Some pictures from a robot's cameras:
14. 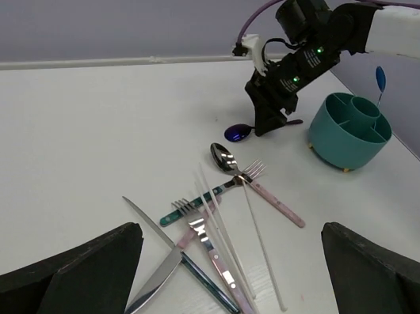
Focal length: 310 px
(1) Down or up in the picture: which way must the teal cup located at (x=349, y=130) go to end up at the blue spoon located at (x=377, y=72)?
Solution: Up.
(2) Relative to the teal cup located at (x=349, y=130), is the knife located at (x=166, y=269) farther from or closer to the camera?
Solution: Closer.
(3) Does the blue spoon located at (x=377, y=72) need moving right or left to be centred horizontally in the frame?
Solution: Left.
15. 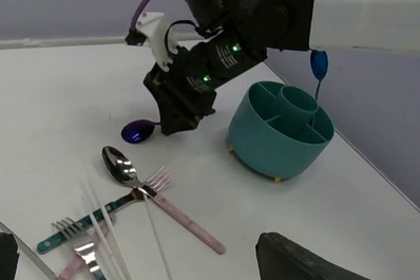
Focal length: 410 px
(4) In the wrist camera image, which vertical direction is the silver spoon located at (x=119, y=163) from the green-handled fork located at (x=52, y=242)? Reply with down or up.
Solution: Up.
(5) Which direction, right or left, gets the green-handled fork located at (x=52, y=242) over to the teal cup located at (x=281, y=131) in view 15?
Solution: Right.
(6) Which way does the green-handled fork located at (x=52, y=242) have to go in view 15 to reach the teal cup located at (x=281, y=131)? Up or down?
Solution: Up.
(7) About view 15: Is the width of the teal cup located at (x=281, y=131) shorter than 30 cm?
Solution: Yes.
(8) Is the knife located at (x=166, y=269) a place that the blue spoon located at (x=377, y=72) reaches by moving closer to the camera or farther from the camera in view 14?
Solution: Closer.
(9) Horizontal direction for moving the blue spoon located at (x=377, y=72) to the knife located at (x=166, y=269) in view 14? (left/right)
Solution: Left.
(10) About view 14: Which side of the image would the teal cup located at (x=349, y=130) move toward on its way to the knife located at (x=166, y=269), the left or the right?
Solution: Left.
